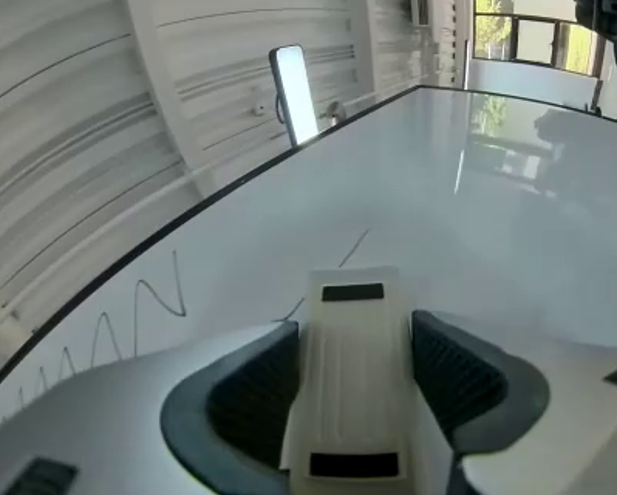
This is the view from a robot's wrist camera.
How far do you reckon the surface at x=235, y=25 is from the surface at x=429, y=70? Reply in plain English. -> A straight line from the surface at x=235, y=25 to the surface at x=429, y=70 would be 2303 millimeters long.
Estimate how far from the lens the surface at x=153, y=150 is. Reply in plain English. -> Measured from the camera, the surface at x=153, y=150 is 1058 millimeters away.
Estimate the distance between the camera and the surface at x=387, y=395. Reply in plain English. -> From the lens, the surface at x=387, y=395 is about 91 millimeters away.
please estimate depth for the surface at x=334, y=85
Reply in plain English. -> From the look of it, the surface at x=334, y=85 is 1565 millimeters from the camera.
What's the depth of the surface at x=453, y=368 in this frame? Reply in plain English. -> The photo places the surface at x=453, y=368 at a depth of 67 millimeters.
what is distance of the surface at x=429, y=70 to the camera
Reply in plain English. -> The z-distance from the camera to the surface at x=429, y=70 is 2015 millimeters.
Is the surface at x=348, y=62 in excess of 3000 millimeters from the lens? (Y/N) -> N
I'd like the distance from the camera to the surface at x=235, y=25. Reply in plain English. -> From where the picture was taken, the surface at x=235, y=25 is about 961 millimeters away.
